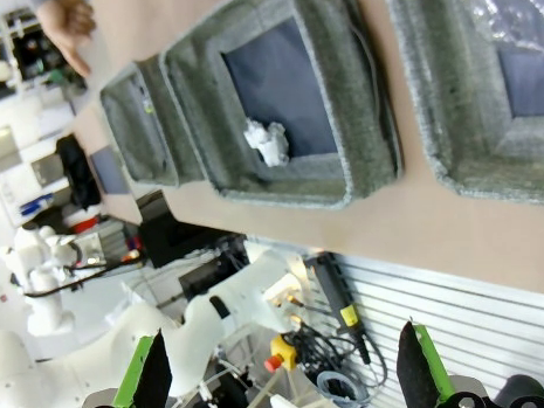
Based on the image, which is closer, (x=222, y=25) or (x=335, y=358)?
(x=222, y=25)

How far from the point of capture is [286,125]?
1.700 feet

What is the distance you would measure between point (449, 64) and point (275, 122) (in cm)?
27.3

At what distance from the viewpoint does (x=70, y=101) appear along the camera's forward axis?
4.878 metres

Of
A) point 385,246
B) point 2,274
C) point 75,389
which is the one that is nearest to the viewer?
point 385,246

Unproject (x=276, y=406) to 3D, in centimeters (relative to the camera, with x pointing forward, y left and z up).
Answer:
(111.5, -1.7, -57.0)

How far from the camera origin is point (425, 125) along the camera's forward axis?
27.3cm

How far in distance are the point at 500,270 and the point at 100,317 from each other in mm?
2729

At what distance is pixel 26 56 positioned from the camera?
13.027ft

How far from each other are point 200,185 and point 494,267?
22.28 inches

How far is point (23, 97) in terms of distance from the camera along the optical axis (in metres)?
4.564

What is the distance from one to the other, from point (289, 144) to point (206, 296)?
0.489 meters

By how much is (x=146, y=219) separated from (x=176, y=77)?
139.5cm

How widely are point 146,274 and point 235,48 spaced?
2561 millimetres

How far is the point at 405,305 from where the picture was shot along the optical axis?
2.259ft

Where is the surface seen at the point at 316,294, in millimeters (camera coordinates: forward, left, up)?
(880, -94, -188)

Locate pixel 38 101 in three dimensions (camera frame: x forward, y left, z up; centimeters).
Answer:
(467.7, 289.5, 132.1)

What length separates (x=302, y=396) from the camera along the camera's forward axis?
2502mm

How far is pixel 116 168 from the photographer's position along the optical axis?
1.891m

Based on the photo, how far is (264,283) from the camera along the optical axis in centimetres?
92.4

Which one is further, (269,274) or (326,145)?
(269,274)

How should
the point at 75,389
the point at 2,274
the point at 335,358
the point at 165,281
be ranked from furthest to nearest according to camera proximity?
1. the point at 2,274
2. the point at 165,281
3. the point at 335,358
4. the point at 75,389

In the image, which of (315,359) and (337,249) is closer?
(337,249)
